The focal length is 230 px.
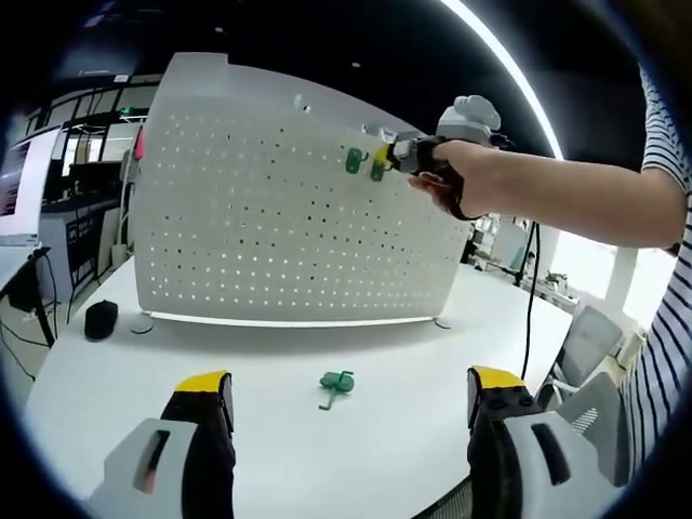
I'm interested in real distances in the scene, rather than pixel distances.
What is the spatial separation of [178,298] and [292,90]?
9.703ft

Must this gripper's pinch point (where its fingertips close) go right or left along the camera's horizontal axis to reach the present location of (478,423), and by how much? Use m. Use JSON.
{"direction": "right", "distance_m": 0.053}

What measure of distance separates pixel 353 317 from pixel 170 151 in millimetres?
459

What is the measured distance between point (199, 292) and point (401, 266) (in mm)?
397

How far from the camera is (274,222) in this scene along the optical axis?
13.43 inches

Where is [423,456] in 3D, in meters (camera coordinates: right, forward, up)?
(0.090, 0.192, -0.227)

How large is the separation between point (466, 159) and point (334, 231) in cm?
25.3

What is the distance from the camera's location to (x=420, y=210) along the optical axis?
0.452 m

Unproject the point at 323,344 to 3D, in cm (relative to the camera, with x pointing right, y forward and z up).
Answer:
(-4.3, 39.1, -13.8)

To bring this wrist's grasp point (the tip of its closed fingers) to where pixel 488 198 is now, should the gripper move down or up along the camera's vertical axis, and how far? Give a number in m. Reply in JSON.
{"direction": "up", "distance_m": 0.113}

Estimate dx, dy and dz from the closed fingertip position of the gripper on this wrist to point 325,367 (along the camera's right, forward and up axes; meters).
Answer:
(-0.032, 0.209, -0.106)

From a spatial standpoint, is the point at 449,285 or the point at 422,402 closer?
the point at 422,402

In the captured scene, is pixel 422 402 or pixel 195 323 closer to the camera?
pixel 422 402

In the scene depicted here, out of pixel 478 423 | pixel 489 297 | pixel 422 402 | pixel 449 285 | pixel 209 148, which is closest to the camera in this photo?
pixel 478 423

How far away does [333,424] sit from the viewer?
0.752 ft

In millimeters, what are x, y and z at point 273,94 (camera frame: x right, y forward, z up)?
(-911, 2097, 2092)

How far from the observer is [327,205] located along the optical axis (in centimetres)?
37.2

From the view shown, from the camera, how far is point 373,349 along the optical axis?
40.9 centimetres

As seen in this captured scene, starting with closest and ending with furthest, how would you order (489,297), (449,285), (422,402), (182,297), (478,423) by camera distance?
(478,423) → (422,402) → (182,297) → (449,285) → (489,297)

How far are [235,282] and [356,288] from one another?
0.229 metres

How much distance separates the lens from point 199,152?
25.3 centimetres

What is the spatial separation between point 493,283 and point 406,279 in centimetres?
128.4

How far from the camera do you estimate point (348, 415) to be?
0.248 m

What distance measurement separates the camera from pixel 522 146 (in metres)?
2.467

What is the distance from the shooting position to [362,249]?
1.399ft

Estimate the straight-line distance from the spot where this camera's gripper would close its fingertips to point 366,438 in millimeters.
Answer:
180

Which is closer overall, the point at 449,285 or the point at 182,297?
the point at 182,297
